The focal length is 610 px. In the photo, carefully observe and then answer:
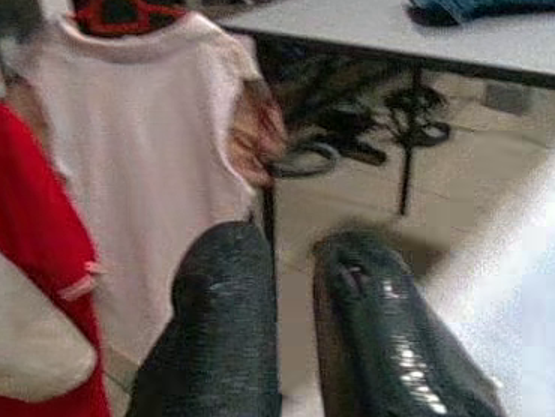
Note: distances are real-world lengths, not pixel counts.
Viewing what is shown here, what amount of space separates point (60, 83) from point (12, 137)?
0.27m

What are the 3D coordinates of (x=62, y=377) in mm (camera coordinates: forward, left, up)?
(743, 269, -211)

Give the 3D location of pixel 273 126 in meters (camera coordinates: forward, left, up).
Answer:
(0.895, 0.006, 0.119)

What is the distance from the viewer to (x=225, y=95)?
848mm

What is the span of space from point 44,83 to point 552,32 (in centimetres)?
73.9

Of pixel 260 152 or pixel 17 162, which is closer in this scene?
pixel 17 162

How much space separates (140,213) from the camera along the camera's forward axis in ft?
3.09

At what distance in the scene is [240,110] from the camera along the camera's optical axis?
87.3 centimetres

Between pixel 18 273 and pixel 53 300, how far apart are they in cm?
7.1

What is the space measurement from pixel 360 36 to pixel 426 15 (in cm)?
13.6

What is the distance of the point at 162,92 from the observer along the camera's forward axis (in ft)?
2.83

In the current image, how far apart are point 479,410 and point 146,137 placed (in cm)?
86.4

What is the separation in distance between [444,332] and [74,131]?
0.88 metres

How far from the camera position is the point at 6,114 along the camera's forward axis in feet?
1.99

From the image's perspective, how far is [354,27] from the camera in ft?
3.18

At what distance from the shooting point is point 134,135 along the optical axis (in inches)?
35.04

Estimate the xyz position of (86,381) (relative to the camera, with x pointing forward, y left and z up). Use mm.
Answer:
(810, 260, -236)

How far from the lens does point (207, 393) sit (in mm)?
61

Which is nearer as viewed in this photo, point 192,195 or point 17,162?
point 17,162

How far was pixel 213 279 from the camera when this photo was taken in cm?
7.7

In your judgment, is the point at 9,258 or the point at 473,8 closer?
the point at 9,258
